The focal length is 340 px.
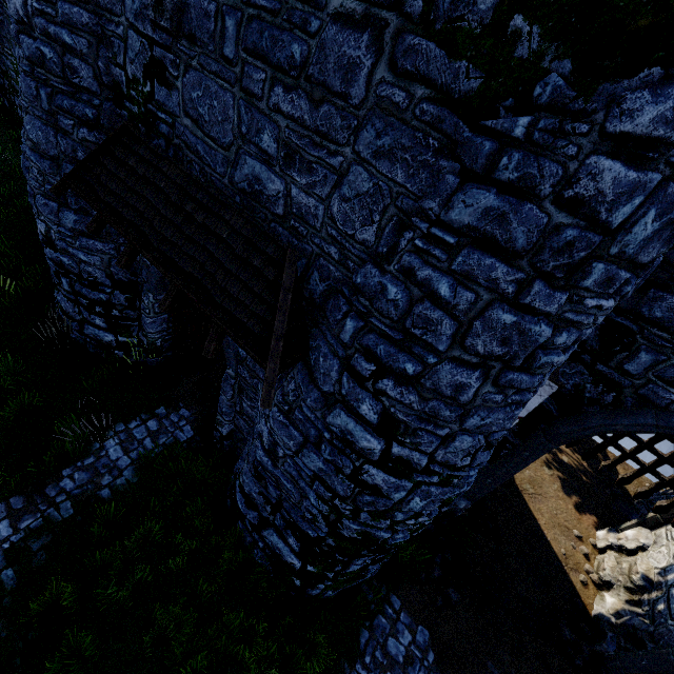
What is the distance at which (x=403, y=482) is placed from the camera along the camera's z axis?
185 inches

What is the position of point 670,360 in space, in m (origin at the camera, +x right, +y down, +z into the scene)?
(5.34, 0.38, 5.39)

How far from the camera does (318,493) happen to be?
5.50 meters

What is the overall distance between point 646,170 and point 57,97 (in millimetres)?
9059

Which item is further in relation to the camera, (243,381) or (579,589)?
(579,589)

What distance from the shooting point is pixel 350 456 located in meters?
4.86

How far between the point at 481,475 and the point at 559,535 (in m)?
5.35

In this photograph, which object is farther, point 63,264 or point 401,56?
point 63,264

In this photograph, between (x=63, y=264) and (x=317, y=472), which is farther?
(x=63, y=264)

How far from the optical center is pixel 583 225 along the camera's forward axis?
9.30 ft

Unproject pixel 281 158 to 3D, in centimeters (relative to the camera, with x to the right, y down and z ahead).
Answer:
(-73, -235, 444)

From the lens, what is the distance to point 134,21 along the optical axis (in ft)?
16.9

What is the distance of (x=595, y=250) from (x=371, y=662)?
336 inches

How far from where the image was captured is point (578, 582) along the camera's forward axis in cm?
995

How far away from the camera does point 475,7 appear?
2719 millimetres

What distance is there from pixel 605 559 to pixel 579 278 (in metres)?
11.9

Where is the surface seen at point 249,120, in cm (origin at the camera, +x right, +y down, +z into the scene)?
(-118, -291, 453)

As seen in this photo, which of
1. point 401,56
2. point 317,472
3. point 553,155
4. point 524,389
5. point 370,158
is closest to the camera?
point 553,155

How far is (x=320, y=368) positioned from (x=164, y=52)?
521 centimetres

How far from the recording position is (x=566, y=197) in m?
2.79

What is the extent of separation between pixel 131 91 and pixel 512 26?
20.2 feet

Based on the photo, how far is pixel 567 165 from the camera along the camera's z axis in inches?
107

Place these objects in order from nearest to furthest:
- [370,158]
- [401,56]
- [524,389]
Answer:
1. [401,56]
2. [370,158]
3. [524,389]
